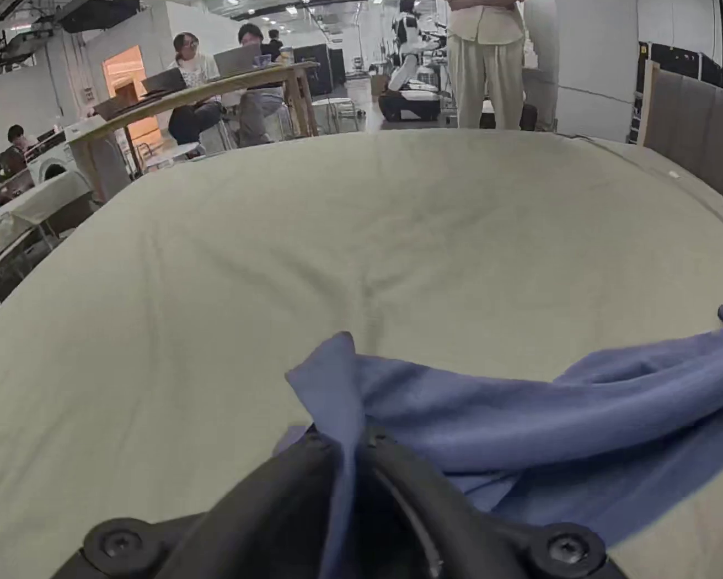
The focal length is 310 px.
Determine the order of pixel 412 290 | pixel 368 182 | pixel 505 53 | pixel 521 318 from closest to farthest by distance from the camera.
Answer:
1. pixel 521 318
2. pixel 412 290
3. pixel 368 182
4. pixel 505 53

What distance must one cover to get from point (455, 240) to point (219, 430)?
328mm

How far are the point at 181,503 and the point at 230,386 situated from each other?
103 millimetres

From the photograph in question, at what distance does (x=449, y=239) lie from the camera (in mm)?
382

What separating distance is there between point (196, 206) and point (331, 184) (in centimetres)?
27.8

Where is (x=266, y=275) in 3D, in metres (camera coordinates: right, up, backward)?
(-0.109, 0.016, -0.351)

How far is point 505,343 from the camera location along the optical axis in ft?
0.821

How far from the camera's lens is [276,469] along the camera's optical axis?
0.073m

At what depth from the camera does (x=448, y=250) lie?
14.27 inches

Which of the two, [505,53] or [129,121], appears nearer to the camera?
[505,53]

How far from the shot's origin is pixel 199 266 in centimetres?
38.2

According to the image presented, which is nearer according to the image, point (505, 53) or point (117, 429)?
point (117, 429)

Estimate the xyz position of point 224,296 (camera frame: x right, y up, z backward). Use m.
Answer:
(-0.152, -0.008, -0.328)

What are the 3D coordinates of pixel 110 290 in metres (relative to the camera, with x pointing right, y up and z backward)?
(-0.365, -0.003, -0.360)

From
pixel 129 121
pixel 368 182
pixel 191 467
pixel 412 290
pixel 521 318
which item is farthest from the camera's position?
pixel 129 121

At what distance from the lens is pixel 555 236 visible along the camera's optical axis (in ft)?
1.230

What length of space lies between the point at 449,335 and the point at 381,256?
0.448ft

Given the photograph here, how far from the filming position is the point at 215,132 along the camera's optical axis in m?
2.329

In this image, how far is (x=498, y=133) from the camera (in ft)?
2.782

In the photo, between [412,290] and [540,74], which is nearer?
[412,290]

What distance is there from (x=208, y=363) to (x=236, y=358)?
28 millimetres

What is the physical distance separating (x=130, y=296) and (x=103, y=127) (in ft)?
6.326

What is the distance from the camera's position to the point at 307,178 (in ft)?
1.959
